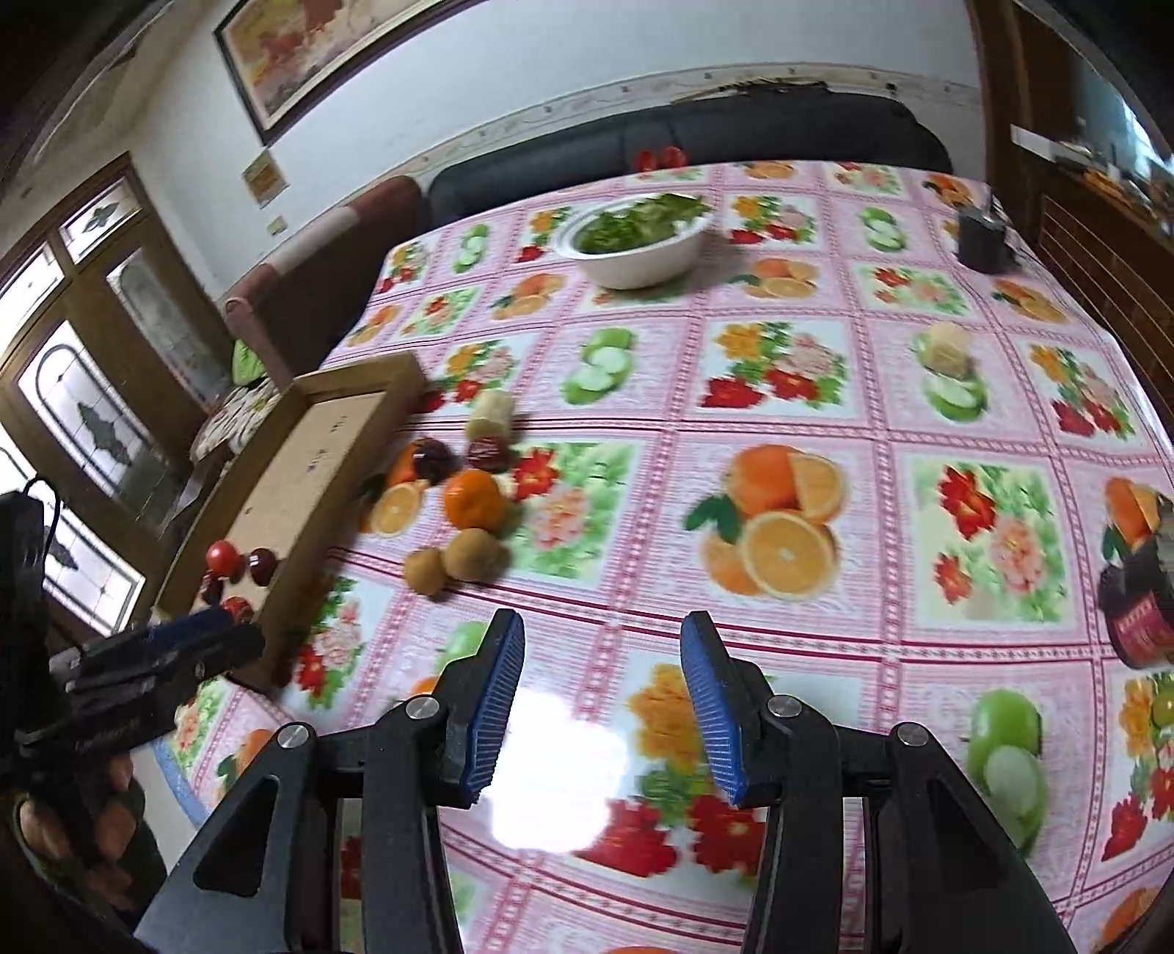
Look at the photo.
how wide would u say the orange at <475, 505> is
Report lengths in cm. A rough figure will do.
4

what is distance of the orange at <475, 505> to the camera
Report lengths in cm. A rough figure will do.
23

